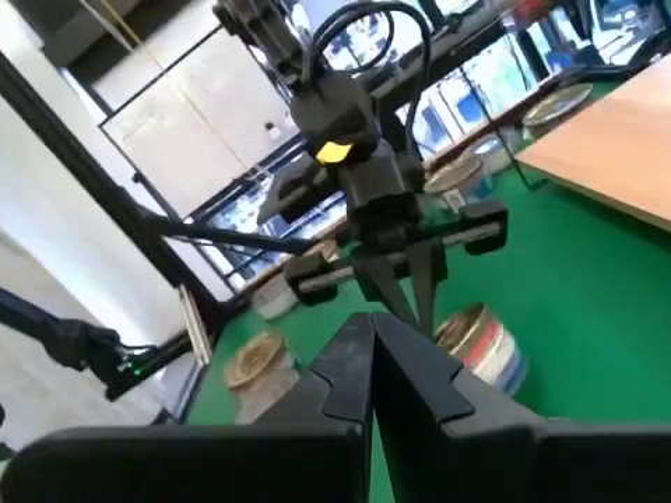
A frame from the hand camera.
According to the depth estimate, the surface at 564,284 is 35.9 centimetres from the camera.
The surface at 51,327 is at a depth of 71.1 centimetres.
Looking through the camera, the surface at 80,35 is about 289.3 centimetres away.
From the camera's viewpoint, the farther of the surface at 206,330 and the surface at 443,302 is the surface at 206,330.
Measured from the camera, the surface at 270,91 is 289.1 centimetres away.
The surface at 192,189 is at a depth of 314.6 centimetres.
